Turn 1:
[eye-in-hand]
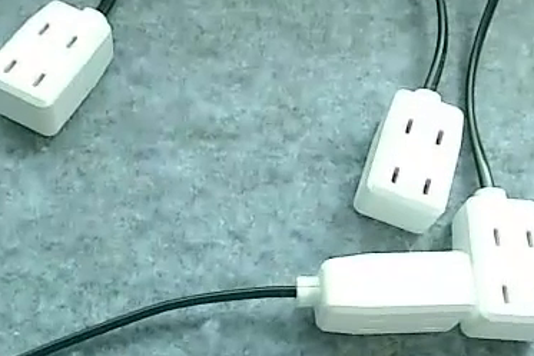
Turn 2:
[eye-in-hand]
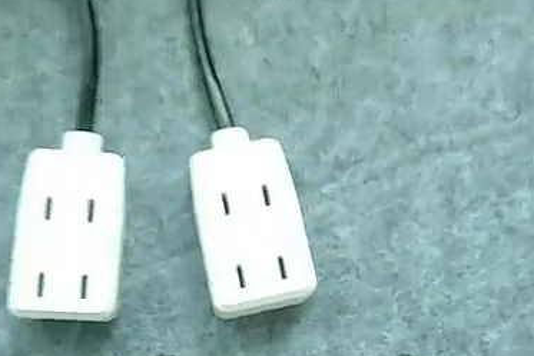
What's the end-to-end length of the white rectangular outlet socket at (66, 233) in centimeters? 5.7 centimeters
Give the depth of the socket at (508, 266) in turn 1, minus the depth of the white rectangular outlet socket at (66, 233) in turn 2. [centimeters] 3.2 centimeters
